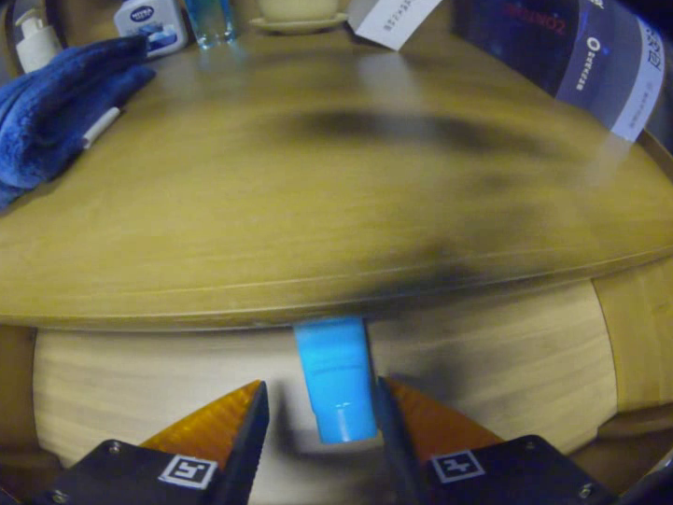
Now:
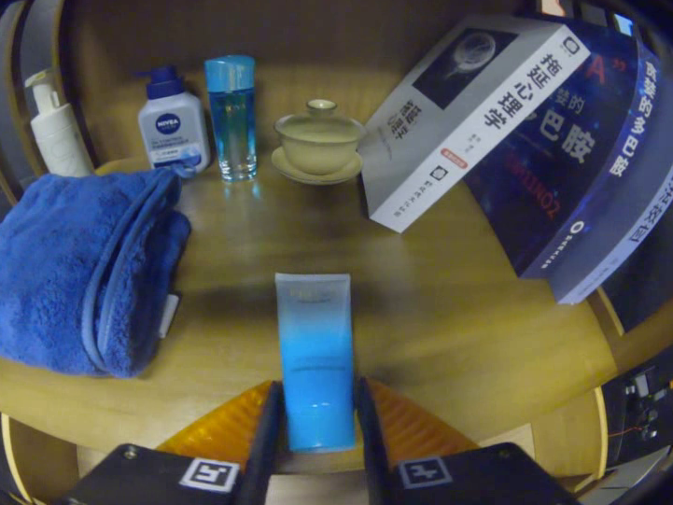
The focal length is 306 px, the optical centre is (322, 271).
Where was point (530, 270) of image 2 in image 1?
[564, 91]
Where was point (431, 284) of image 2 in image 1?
[444, 82]
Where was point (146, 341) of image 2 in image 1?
[62, 141]
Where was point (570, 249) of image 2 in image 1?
[600, 69]
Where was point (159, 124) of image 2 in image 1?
[133, 16]
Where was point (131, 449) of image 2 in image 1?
on the gripper
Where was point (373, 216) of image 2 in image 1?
[359, 31]
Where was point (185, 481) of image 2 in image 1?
on the gripper
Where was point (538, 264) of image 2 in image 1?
[570, 84]
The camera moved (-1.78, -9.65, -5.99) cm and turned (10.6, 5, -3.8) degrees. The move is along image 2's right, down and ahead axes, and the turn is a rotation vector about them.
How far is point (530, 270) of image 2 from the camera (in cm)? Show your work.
Same point in image 1: (564, 91)
Lens distortion: too large to triangulate
Estimated depth ~ 20.6 cm
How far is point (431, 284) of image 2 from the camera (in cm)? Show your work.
Same point in image 1: (444, 82)
Lens distortion: too large to triangulate
Estimated depth ~ 20.7 cm
